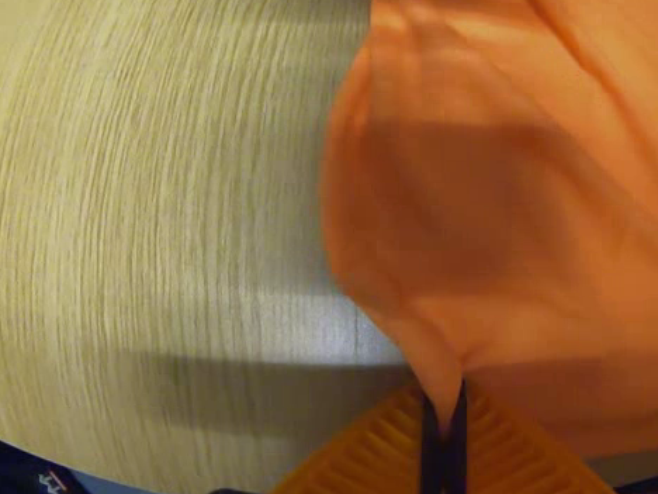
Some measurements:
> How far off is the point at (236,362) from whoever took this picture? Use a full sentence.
The point at (236,362) sits 0.150 m from the camera.
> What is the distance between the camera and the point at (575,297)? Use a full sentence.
The point at (575,297) has a depth from the camera of 0.136 m.
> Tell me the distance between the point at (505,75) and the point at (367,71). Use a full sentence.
The segment joining the point at (505,75) and the point at (367,71) has a length of 0.051 m.
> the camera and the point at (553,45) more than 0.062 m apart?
yes
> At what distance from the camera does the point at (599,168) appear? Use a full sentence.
The point at (599,168) has a depth from the camera of 0.137 m.
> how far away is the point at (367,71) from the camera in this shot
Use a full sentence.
The point at (367,71) sits 0.150 m from the camera.
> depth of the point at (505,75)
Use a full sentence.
The point at (505,75) appears at a camera distance of 0.143 m.
